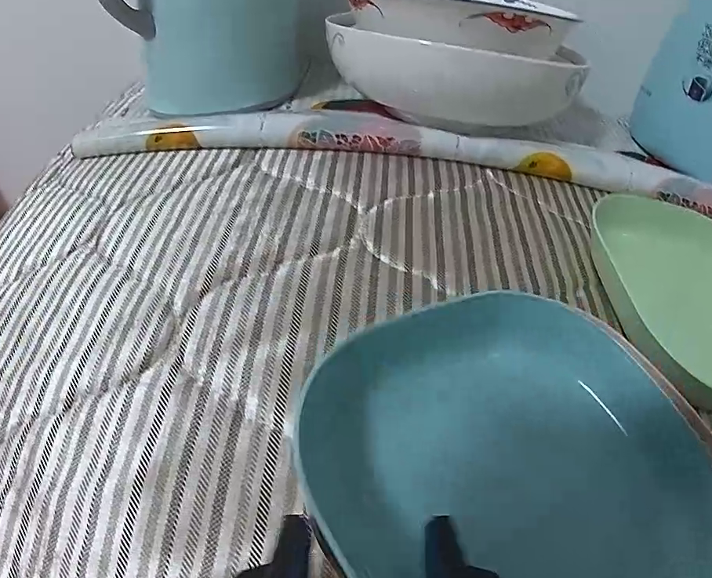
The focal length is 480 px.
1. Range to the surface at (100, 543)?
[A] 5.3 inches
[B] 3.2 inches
A
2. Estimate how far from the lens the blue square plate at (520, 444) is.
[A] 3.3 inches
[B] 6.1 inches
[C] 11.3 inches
B
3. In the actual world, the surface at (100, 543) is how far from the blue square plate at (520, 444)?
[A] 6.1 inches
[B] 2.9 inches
A
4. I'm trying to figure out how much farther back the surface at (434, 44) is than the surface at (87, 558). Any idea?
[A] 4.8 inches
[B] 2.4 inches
A
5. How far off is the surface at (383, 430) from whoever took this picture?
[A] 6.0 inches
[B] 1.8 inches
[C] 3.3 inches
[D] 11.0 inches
A
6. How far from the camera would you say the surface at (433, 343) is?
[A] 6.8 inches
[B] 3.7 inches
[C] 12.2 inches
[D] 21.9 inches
A
